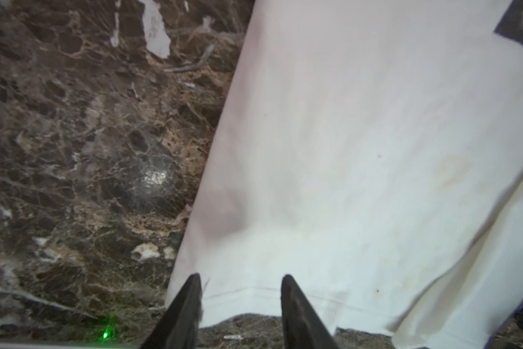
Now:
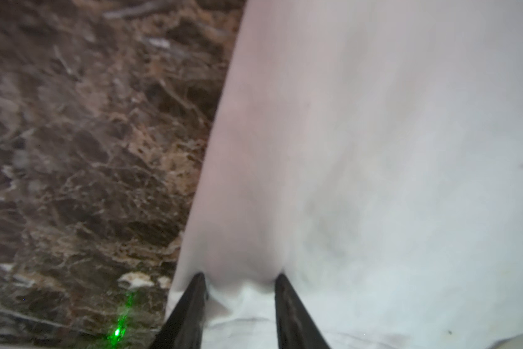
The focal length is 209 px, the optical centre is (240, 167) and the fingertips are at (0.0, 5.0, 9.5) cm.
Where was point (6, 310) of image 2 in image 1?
[21, 291]
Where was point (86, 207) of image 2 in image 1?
[123, 185]
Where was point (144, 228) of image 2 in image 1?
[161, 201]
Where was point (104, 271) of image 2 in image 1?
[123, 243]
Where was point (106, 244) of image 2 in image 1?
[130, 216]
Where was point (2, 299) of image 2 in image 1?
[23, 277]
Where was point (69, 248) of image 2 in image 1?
[100, 221]
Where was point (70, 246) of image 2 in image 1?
[101, 219]
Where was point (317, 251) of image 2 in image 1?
[278, 214]
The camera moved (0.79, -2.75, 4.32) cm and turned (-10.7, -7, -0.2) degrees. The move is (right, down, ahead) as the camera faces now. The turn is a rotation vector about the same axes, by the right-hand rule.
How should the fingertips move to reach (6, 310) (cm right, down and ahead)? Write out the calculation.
In image 1: (21, 291)
Lens distortion: small
With the camera's turn undone = (21, 291) rotated by (10.7, 7, 0.2) degrees = (82, 233)
Disparity in y = 233 - 310 = -77 px
Pixels from centre = 233 - 167 = 66 px
Depth = (focal length * move down - pixels from centre * move ahead) / disparity = (209 * (-2.75) - 66 * 4.32) / (-77) = (-574.75 - 285.12) / (-77) = -859.87 / (-77) = 11.2 cm
Right of the camera ~ -12.6 cm
Down from the camera ~ 7.2 cm
Offset = (right, down, depth) - fingertips = (-12.6, 7.2, 11.2) - (0.0, 5.0, 9.5) = (-12.6, 2.2, 1.7) cm
Is that point where the fingertips would close? no
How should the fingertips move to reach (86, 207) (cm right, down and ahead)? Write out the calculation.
In image 1: (123, 185)
Lens distortion: small
With the camera's turn undone = (123, 185) rotated by (10.7, 7, 0.2) degrees = (154, 146)
Disparity in x = 154 - 86 = 68 px
Pixels from centre = 154 - 240 = -86 px
Depth = (focal length * move right - pixels from centre * move ahead) / disparity = (209 * 0.79 - (-86) * 4.32) / 68 = (165.11 - (-371.52)) / 68 = 536.63 / 68 = 7.9 cm
Right of the camera = (x - centre x) * depth / focal length = (86 - 240) * 7.9 / 209 = -5.8 cm
Down from the camera = (y - centre y) * depth / focal length = (207 - 167) * 7.9 / 209 = 1.5 cm
Offset = (right, down, depth) - fingertips = (-5.8, 1.5, 7.9) - (0.0, 5.0, 9.5) = (-5.8, -3.5, -1.6) cm
Is that point where the fingertips would close? no
